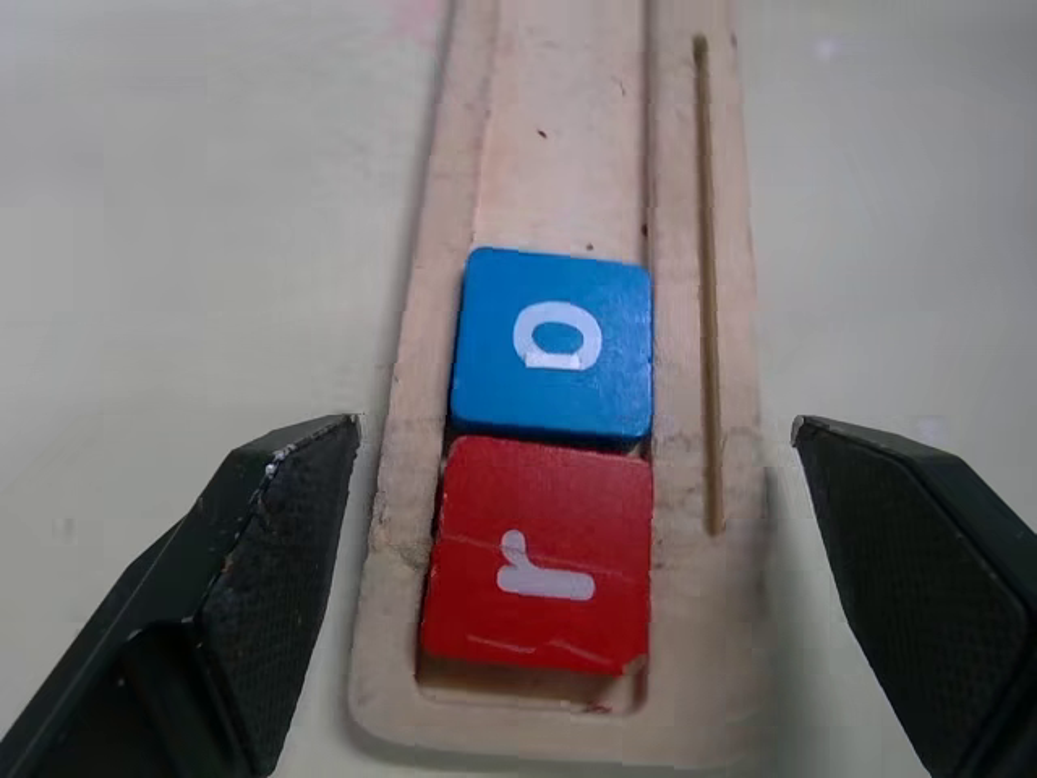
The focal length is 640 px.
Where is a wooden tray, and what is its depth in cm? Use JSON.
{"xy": [551, 98], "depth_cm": 12.7}
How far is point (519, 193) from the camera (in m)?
0.12
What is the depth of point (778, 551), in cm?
10.2
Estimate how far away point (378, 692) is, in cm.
8.5
